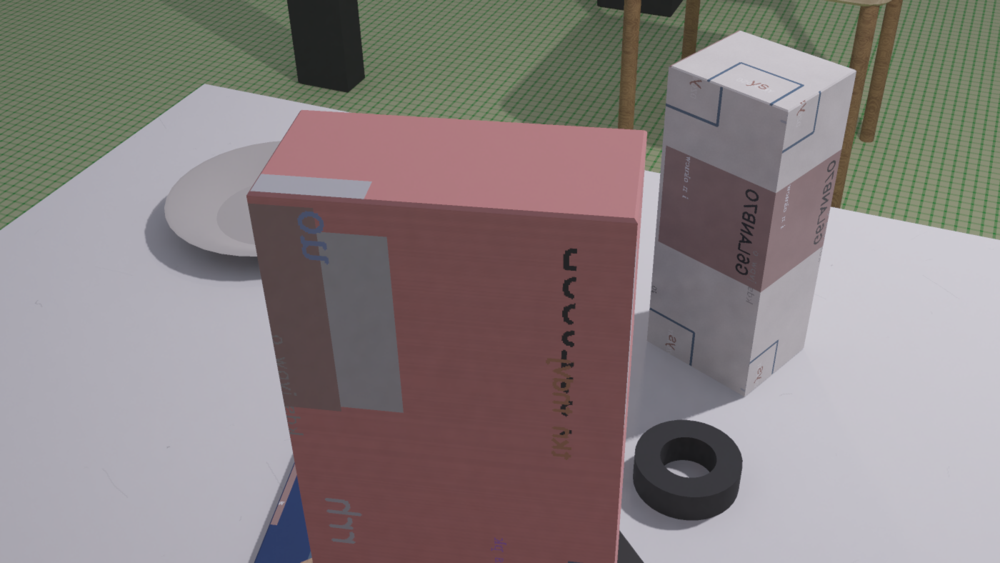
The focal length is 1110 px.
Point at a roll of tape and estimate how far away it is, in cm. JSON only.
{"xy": [681, 489], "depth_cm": 61.1}
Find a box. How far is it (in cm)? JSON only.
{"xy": [744, 204], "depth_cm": 62.7}
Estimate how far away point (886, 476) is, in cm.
64.1
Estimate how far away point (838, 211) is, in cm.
86.7
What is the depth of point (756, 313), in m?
0.66
